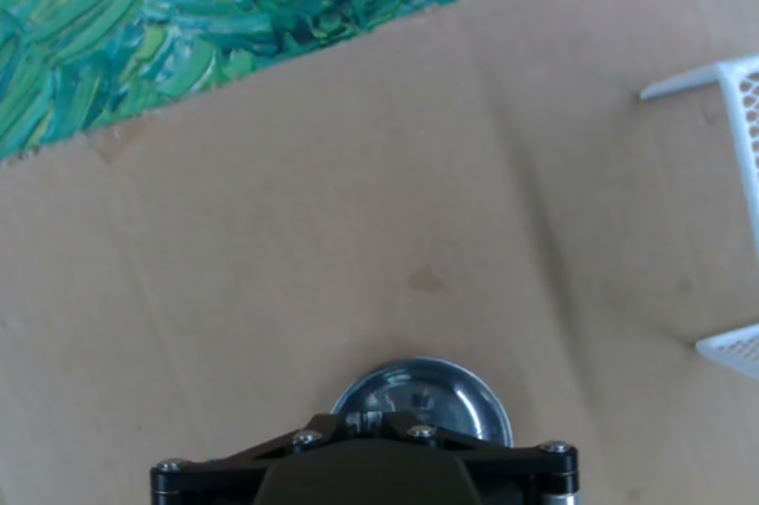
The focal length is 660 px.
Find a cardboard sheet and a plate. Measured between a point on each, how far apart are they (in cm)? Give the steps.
Cardboard sheet: at (263, 229), depth ≈ 27.5 cm
Plate: at (419, 396), depth ≈ 27.4 cm
Gap across the image ≈ 9.5 cm
Depth gap = 27.5 - 27.4 = 0.1 cm
Total distance = √(gap across the image² + depth gap²) = √(9.5² + 0.1²) = 9.5 cm
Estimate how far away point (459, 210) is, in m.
0.276
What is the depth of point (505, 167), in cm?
27.6
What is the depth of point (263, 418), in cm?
28.1
